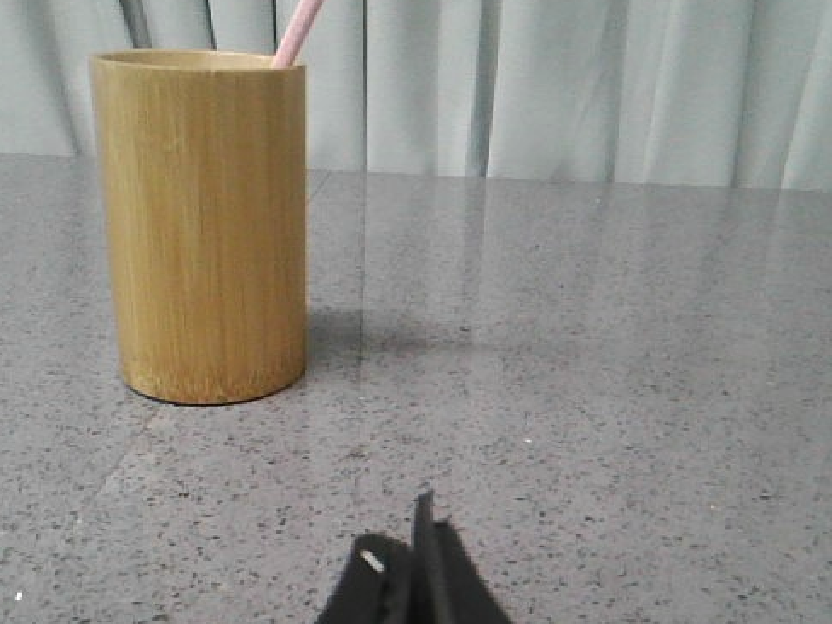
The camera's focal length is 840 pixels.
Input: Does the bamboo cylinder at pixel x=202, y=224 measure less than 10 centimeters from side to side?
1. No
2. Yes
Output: 2. Yes
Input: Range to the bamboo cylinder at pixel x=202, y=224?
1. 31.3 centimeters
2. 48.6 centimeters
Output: 1. 31.3 centimeters
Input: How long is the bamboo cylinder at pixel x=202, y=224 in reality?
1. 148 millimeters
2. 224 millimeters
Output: 1. 148 millimeters
